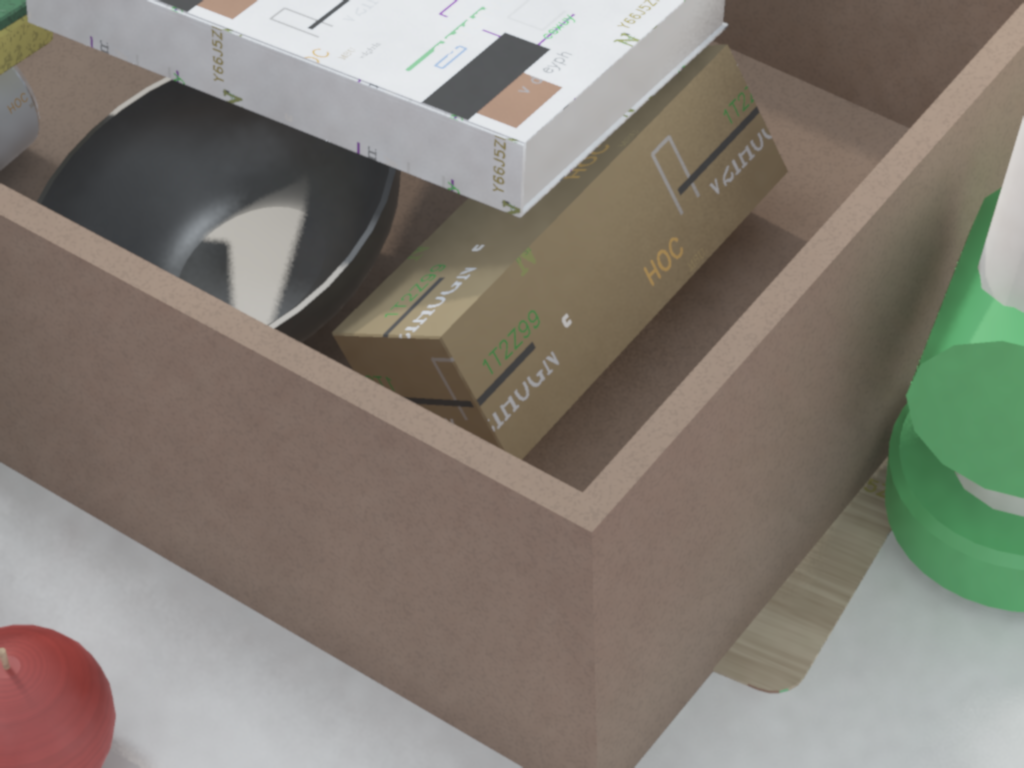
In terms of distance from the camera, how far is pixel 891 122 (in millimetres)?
1359

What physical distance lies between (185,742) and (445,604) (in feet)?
0.435

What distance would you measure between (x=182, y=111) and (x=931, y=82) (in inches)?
13.34

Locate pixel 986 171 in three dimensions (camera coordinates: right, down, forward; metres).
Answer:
(0.190, -0.085, 1.173)

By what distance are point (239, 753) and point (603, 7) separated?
0.340 meters

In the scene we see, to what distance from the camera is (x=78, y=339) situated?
3.702 ft

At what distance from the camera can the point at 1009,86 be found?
1.152 meters

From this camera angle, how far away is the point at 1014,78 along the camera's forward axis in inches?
45.38

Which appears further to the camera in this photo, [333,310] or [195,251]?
[195,251]

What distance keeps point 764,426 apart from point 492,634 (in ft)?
0.416

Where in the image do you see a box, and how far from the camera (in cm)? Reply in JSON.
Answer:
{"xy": [568, 264], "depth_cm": 120.2}

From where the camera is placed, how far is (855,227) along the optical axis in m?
1.082

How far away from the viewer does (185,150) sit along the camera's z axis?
132.5 centimetres

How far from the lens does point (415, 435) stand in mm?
1022

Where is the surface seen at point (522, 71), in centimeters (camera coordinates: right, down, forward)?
(0.4, -12.5, 117.5)

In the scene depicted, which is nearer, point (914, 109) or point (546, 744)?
point (546, 744)

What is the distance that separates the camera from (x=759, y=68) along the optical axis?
1387 millimetres
